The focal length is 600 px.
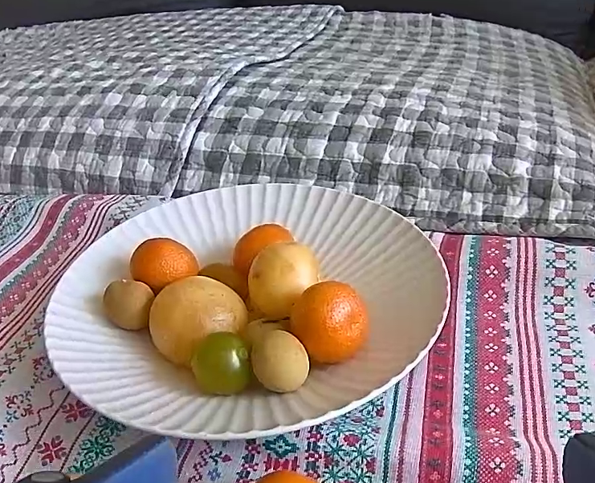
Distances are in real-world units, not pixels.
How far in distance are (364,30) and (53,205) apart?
0.483m

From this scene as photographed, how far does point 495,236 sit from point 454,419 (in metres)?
0.147

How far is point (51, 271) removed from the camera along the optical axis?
394 mm

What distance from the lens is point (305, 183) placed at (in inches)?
17.01

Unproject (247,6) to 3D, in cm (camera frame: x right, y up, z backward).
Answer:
(-9.0, 39.2, -94.2)

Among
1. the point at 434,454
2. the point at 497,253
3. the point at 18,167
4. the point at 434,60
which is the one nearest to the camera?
the point at 434,454

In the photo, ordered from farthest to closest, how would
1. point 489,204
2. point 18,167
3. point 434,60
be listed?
point 434,60 → point 18,167 → point 489,204

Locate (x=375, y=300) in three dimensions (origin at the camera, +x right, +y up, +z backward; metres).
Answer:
(0.041, -0.031, -0.314)

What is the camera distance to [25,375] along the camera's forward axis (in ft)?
0.994

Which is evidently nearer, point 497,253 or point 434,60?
point 497,253

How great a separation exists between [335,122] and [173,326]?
23.1cm

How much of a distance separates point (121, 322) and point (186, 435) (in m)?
0.103

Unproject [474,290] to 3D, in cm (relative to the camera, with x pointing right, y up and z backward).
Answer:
(10.3, -2.8, -33.7)

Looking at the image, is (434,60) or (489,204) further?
(434,60)

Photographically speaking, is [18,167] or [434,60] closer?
[18,167]

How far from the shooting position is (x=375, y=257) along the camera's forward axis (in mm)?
339

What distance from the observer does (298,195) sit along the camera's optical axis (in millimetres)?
387

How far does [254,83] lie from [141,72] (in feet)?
0.383

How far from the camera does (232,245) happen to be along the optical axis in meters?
0.375

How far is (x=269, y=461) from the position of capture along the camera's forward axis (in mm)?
253

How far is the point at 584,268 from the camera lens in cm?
32.4

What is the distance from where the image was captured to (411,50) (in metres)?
0.661

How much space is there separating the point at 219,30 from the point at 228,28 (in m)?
0.016
